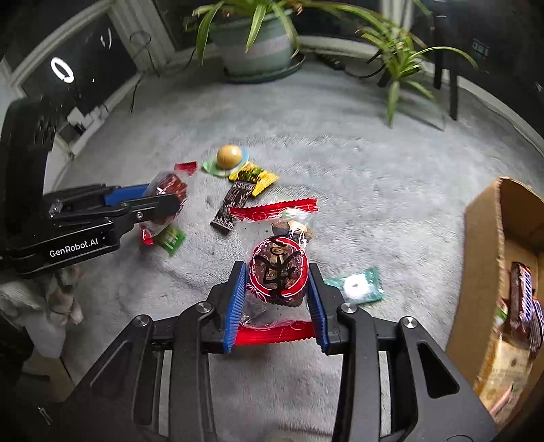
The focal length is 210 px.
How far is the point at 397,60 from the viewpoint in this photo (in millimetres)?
167

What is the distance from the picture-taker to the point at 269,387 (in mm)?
120

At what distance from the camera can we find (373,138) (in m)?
0.203

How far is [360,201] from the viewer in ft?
0.573

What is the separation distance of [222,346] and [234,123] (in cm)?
25.7

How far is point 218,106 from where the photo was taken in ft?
0.933

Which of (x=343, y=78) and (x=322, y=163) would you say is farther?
(x=343, y=78)

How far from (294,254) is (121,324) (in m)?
0.206

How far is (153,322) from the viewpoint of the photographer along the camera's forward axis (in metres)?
0.069

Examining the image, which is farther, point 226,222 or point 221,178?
point 221,178

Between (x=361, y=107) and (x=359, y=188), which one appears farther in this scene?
(x=361, y=107)

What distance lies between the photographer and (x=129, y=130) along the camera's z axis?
0.331m

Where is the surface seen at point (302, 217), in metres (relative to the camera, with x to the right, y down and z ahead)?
(0.018, 0.001, 0.131)

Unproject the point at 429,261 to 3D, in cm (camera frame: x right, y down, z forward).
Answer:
(13.2, 3.9, 13.8)

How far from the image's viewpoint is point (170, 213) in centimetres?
15.5

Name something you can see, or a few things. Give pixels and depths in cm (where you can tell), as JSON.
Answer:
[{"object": "green packet", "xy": [170, 240], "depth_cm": 19.4}, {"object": "teal candy", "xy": [355, 285], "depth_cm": 14.3}, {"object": "open cardboard box", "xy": [489, 258]}, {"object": "red-printed cake packet", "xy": [277, 272], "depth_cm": 11.1}]

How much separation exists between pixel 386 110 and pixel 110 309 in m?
0.421

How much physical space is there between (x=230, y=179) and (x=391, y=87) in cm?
22.5
